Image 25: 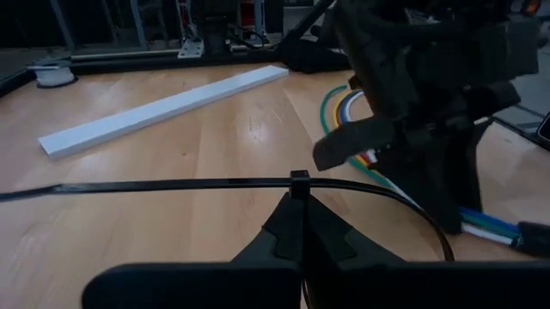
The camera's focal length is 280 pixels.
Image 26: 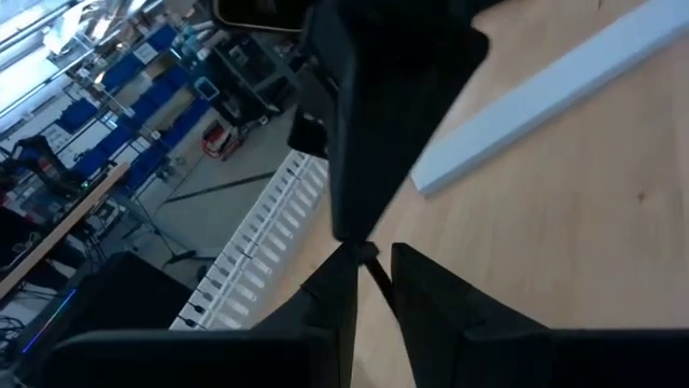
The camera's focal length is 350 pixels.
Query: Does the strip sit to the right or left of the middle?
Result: Right
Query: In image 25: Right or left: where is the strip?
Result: Left
